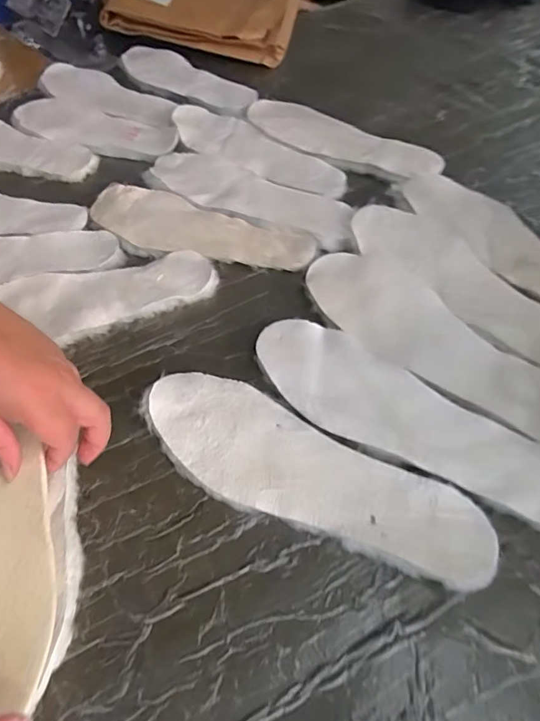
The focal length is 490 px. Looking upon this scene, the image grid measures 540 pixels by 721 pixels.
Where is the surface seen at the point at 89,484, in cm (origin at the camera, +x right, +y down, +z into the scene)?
(-14.5, 9.6, 35.7)

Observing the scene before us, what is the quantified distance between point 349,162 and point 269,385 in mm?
340

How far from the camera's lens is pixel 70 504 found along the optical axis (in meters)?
0.334

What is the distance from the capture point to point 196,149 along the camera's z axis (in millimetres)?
613

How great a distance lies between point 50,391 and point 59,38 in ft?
2.797

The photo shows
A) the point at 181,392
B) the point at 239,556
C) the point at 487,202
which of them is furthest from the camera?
the point at 487,202

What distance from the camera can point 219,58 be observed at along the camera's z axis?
0.768 meters

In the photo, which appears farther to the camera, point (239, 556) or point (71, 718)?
point (239, 556)

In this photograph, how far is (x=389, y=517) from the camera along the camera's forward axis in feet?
1.165

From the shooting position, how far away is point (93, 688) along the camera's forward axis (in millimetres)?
279

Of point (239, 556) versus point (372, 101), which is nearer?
point (239, 556)

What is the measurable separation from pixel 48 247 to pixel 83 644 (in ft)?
1.239

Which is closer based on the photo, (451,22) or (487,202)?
(487,202)

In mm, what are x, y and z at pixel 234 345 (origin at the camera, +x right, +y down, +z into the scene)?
(-40, -14, 451)

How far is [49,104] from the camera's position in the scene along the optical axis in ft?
2.195

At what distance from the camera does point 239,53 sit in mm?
773

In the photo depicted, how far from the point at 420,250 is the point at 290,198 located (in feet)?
0.508

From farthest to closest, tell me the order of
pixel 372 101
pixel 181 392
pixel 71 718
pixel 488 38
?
1. pixel 488 38
2. pixel 372 101
3. pixel 181 392
4. pixel 71 718

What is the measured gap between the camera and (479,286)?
0.496 meters

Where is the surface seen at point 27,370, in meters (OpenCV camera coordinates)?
(-0.150, 0.006, 0.272)

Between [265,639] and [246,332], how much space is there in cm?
25.2

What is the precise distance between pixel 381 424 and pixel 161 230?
0.307 metres

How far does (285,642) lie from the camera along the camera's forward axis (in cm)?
31.2
